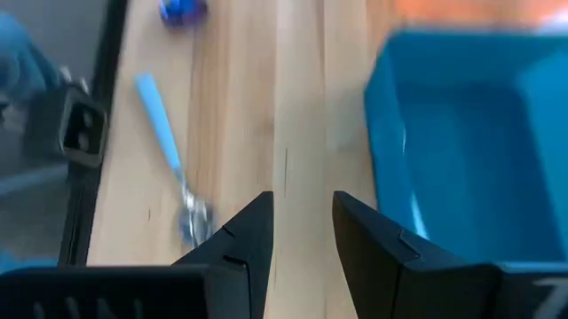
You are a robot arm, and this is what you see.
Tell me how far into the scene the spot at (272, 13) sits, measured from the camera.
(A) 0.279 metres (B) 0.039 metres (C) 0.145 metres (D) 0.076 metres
(A) 0.279 metres
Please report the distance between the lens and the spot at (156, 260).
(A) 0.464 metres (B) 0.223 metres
(B) 0.223 metres
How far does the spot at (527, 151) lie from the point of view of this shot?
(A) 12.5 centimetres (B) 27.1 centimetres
(B) 27.1 centimetres
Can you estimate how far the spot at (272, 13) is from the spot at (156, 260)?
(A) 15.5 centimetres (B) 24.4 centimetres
(B) 24.4 centimetres
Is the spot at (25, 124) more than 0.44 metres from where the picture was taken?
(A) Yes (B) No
(B) No
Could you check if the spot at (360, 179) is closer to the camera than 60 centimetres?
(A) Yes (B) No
(A) Yes
